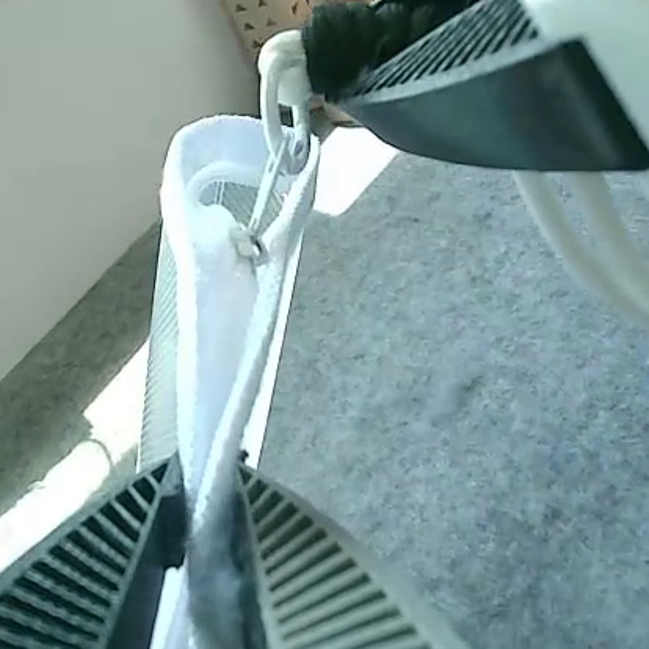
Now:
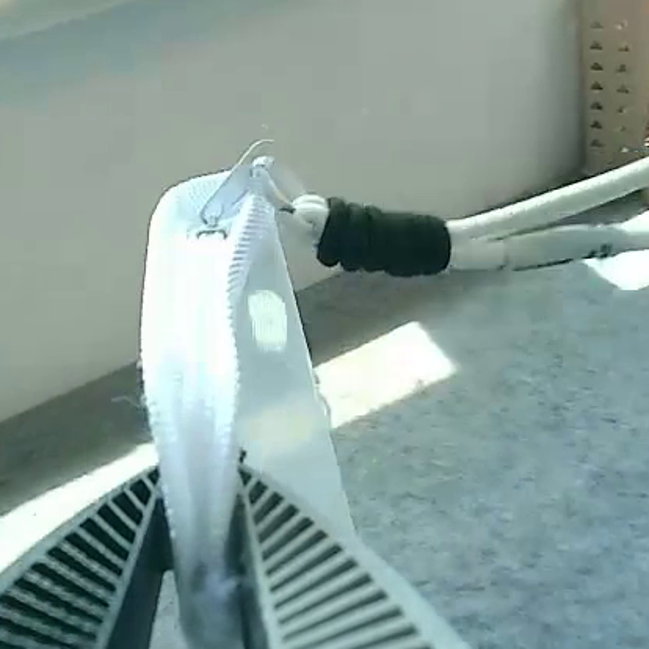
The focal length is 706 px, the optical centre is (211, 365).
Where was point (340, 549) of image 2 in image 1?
on the gripper
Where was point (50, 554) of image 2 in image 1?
on the gripper
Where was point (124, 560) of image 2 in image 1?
on the gripper
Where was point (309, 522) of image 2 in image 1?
on the gripper
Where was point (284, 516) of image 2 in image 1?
on the gripper
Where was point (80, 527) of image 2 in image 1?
on the gripper
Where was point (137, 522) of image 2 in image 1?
on the gripper
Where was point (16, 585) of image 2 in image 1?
on the gripper
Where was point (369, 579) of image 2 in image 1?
on the gripper
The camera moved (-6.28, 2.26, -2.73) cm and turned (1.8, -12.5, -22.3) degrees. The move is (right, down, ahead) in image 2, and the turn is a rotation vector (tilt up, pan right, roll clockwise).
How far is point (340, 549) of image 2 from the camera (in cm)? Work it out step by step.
Match in image 1: it moves with the camera, so can't triangulate
Depth ≈ 10.2 cm
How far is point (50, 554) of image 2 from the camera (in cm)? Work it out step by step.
Match in image 1: it moves with the camera, so can't triangulate
Depth ≈ 10.2 cm
